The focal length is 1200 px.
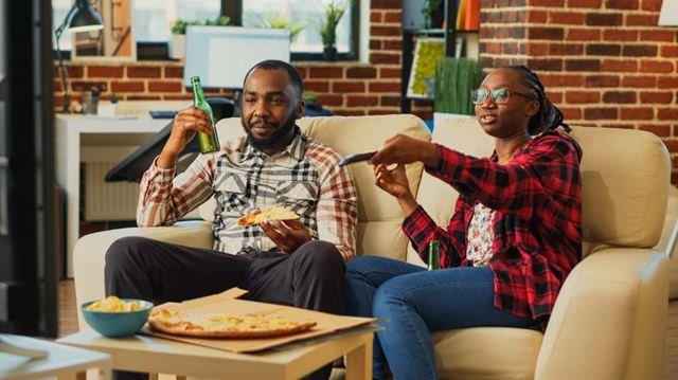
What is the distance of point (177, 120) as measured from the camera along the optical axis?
11.6ft

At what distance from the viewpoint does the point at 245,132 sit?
12.1ft

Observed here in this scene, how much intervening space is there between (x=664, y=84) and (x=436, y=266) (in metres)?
2.58

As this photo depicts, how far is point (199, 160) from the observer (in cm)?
359

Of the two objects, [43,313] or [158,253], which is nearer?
[43,313]

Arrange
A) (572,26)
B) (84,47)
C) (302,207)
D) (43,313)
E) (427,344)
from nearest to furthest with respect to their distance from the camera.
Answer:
1. (43,313)
2. (427,344)
3. (302,207)
4. (572,26)
5. (84,47)

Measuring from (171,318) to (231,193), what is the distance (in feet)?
3.20

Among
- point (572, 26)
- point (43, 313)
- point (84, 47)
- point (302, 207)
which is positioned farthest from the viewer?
point (84, 47)

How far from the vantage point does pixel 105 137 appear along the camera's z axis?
632 centimetres

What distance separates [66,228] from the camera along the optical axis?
5.46 m

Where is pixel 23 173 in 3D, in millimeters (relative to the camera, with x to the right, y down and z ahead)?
(-349, -19, 1328)

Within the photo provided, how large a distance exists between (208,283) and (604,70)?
2669mm

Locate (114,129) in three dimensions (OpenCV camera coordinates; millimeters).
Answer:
(-1043, -281, 5578)

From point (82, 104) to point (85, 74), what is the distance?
1.33ft

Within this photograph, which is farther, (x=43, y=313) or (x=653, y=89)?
(x=653, y=89)

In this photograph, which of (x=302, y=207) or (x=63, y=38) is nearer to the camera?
(x=302, y=207)

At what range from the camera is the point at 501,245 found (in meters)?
3.09

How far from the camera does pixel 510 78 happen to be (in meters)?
3.17

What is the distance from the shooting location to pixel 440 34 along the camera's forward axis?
6.58m

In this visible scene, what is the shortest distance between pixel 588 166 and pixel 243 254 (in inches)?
39.3

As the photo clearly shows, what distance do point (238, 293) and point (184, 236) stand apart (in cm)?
61

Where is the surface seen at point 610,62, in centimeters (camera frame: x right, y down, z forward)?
(120, -56, 529)

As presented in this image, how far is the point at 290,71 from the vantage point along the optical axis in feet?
11.6
